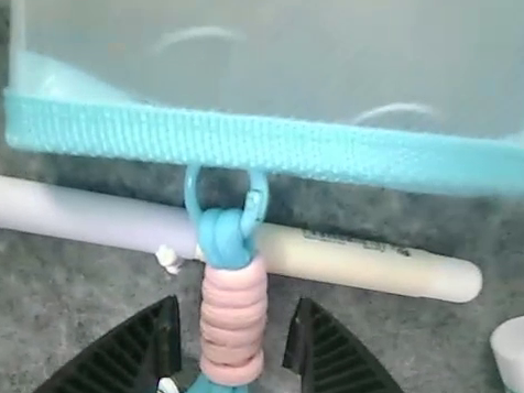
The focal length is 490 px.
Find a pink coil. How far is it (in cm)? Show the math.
Location: (233, 294)
Endpoints: (200, 320), (265, 320)
Span in pixels = 265 − 200 = 65 px
Real span ≈ 1.5 cm
Depth = focal length × real span / span in pixels = 490 × 1.5 / 65 = 11.3 cm
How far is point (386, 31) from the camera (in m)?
0.114
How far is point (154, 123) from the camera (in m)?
0.086
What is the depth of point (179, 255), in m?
0.120
